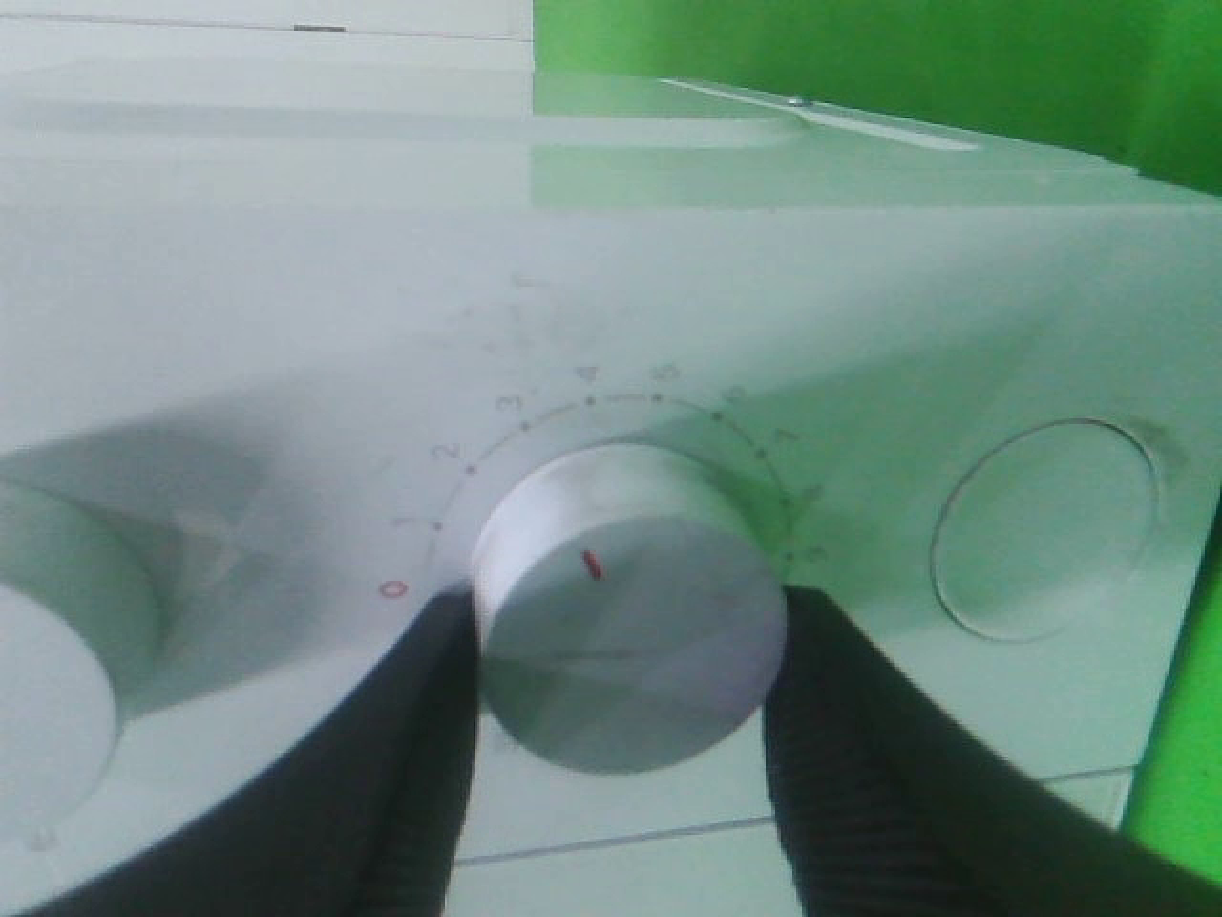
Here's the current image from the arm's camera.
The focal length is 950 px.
Exceeds 0.05 m in width: the round button?
No
